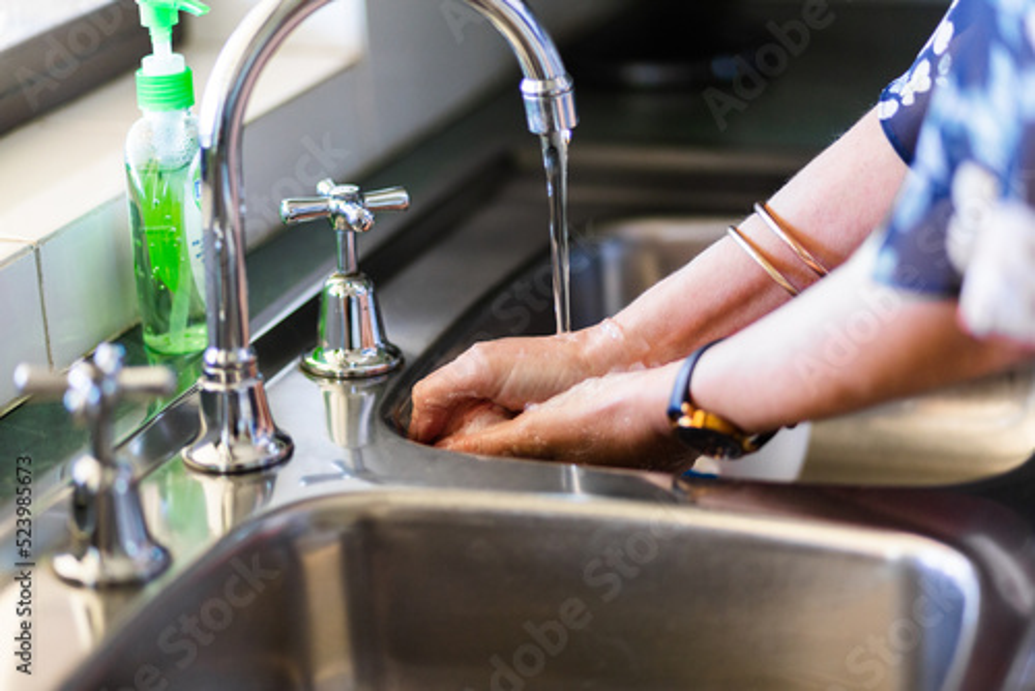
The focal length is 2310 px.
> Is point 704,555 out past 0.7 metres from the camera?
yes
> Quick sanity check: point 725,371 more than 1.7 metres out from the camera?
no
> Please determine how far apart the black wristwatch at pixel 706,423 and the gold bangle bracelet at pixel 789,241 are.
0.20 metres
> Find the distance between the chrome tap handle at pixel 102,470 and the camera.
1.12 metres
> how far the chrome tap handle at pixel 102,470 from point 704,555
0.31 metres
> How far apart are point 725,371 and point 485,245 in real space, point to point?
0.42 metres
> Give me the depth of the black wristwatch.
1.23 metres
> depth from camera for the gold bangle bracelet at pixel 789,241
1.39 metres
